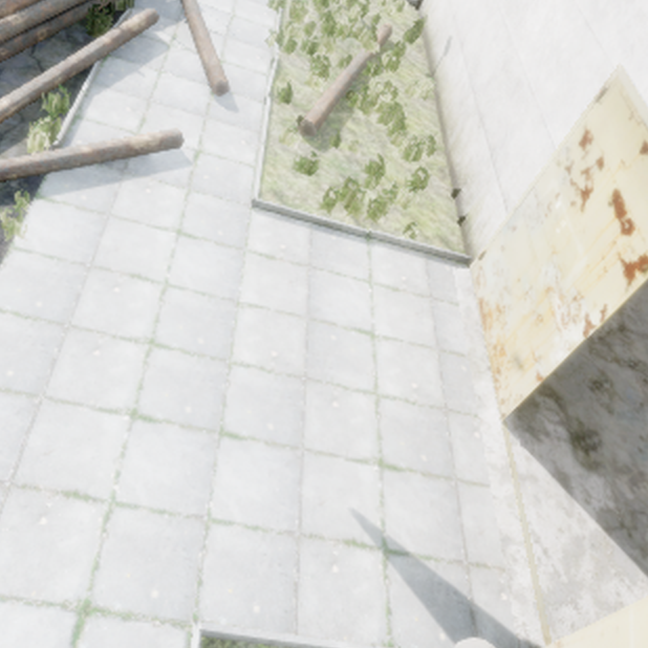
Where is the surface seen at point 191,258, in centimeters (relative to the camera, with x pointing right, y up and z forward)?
(-187, 96, 934)

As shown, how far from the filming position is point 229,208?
10.2 m

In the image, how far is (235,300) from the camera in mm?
9171

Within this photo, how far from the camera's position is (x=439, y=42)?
1517cm

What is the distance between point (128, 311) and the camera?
27.8ft

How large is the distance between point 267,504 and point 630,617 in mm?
3614

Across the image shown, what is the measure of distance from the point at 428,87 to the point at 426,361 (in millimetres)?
7398

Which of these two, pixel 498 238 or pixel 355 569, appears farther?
pixel 498 238

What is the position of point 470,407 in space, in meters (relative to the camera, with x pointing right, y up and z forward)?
(2.00, -1.08, 9.49)

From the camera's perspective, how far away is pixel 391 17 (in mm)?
16587

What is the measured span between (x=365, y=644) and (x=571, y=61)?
8.01 metres

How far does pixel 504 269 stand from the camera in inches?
397

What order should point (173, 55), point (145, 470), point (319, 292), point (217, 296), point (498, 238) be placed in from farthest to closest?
1. point (173, 55)
2. point (498, 238)
3. point (319, 292)
4. point (217, 296)
5. point (145, 470)

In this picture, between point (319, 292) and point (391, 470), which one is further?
point (319, 292)

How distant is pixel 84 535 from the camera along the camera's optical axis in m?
6.77

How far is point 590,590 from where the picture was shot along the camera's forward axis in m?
8.31

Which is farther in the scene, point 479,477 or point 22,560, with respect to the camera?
point 479,477

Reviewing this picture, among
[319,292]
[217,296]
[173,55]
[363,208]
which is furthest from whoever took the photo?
[173,55]

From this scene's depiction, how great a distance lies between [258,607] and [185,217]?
5.37 meters

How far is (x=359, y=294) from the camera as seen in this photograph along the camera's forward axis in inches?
396

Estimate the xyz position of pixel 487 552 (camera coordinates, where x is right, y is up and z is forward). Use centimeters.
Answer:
(189, -258, 824)

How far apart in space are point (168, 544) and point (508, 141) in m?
7.93

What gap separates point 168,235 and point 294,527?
435cm
